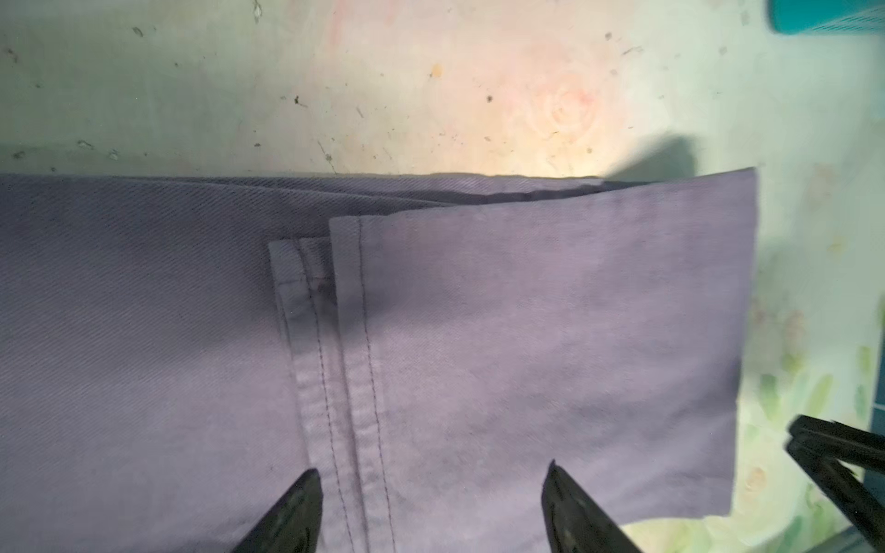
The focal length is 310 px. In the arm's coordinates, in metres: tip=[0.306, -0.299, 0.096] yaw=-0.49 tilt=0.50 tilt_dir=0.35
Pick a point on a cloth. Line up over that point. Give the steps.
Cloth: pixel (167, 415)
Going straight down, the gripper lands at: (393, 384)
Offset right in the image ≈ -0.098 m
Offset up in the image ≈ -0.007 m
Image right, in the arm's axes = (cos(yaw), sin(yaw)) = (cos(-0.49), sin(-0.49)) = (0.882, -0.471)
Image up, in the arm's axes = (-sin(yaw), cos(yaw)) = (0.471, 0.882)
Move = offset right * image right + offset up * image up = -0.098 * (0.882, -0.471) + (-0.007) * (0.471, 0.882) = (-0.090, 0.040) m
Goal = tip + move = (0.306, -0.299) + (-0.090, 0.040) = (0.216, -0.259) m
Length of the move = sqrt((-0.090)^2 + 0.040^2) = 0.098 m
Lined up before moving (within 0.02 m)? 0.098 >= 0.02, so no
